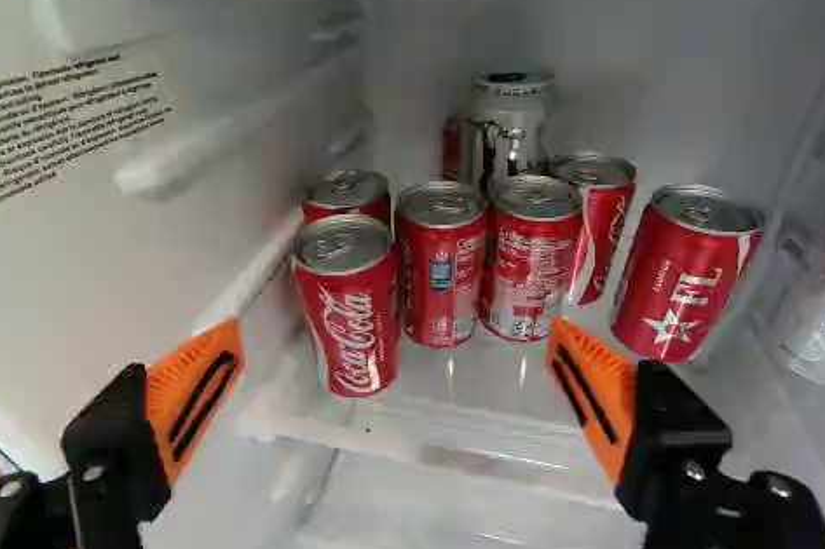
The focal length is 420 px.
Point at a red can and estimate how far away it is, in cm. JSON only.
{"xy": [696, 237], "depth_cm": 22.0}
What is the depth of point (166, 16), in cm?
16.6
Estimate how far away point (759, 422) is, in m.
0.355
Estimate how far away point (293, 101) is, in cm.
26.8
